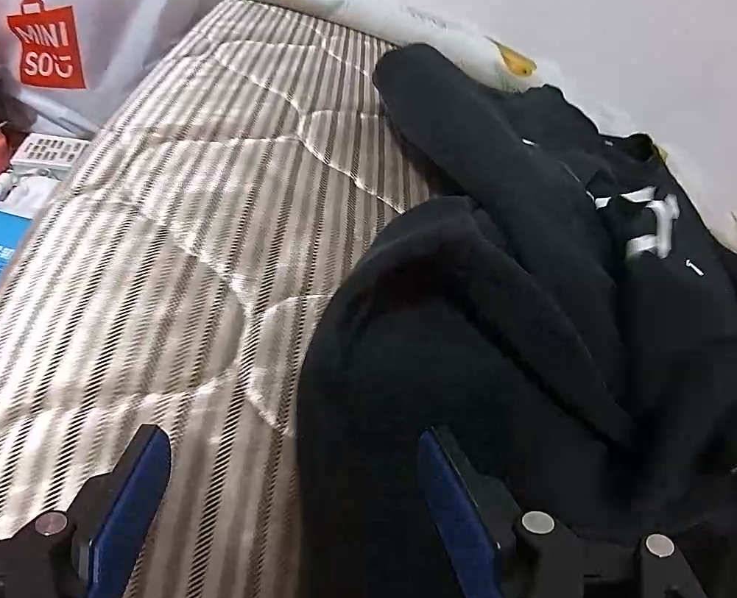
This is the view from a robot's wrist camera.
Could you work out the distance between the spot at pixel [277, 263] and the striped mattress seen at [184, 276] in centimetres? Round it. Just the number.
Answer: 4
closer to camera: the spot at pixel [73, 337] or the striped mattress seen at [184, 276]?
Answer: spot at pixel [73, 337]
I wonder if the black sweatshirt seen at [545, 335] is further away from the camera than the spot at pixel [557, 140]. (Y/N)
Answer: N.
